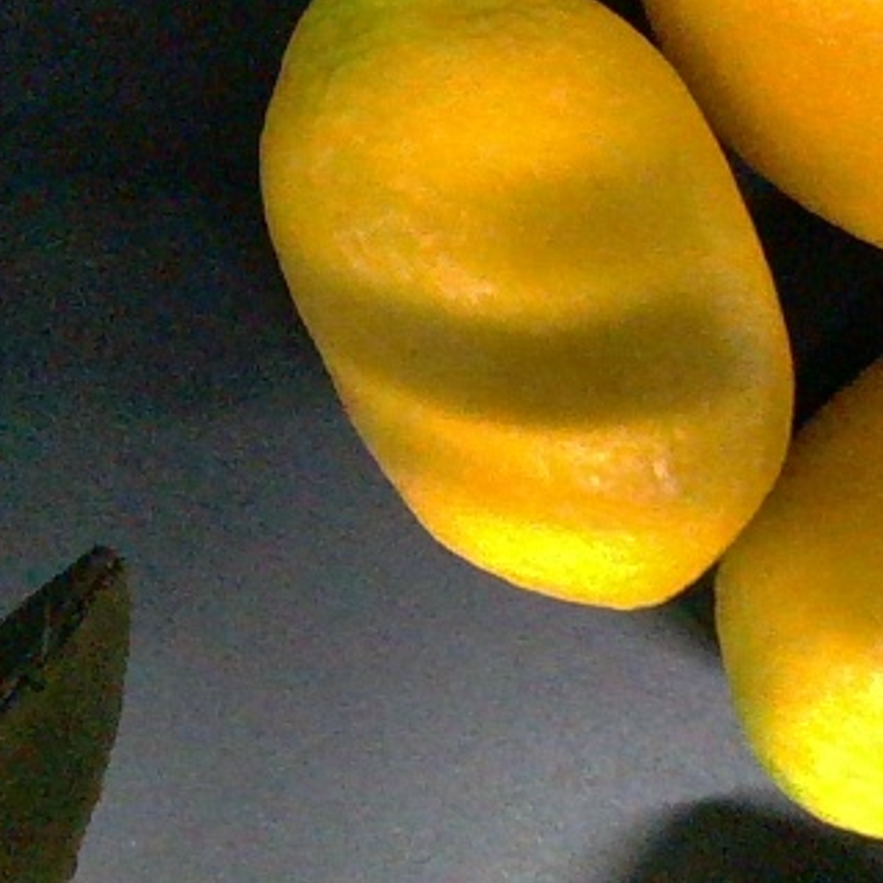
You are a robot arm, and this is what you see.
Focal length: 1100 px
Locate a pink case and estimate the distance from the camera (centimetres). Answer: I'd need a view that shows the pink case, and this one doesn't.
